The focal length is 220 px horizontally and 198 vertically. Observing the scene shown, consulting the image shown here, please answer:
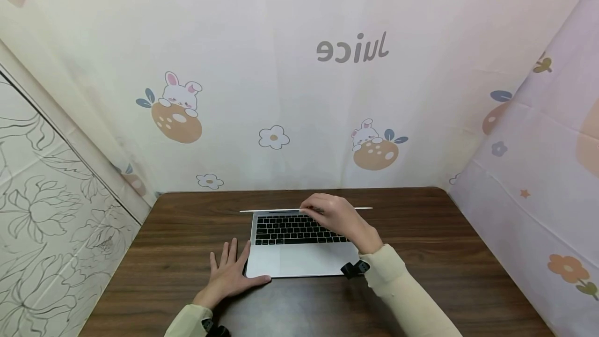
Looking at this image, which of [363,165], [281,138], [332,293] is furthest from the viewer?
[363,165]

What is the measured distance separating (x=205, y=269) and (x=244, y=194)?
0.29m

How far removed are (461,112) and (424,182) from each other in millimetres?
299

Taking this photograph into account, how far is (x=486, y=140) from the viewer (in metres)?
0.57

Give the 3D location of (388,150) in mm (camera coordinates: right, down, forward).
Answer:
(288, -61, 653)

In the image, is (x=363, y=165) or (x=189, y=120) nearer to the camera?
(x=189, y=120)

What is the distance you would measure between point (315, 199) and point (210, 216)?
0.40 m

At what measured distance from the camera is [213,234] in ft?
2.09

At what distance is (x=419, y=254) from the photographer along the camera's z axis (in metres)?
0.58

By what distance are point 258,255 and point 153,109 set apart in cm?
48.9

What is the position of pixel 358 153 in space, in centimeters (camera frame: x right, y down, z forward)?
(20.6, -5.3, 66.9)

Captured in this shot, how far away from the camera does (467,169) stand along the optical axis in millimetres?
658

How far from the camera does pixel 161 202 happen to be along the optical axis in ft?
2.43

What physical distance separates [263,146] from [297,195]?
0.24 meters

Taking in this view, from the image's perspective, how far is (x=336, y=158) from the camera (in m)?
0.67

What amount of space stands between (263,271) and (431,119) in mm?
609

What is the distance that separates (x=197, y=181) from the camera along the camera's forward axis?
28.94 inches

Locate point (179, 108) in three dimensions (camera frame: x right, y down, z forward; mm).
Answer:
(-268, -161, 519)

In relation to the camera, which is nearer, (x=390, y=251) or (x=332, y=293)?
(x=390, y=251)

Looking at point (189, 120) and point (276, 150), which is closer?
point (189, 120)

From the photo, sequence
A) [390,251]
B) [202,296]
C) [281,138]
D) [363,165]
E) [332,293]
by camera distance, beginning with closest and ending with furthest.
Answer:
[390,251] < [202,296] < [332,293] < [281,138] < [363,165]

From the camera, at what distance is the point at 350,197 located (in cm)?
73.0

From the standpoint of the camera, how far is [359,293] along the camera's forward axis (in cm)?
51.3
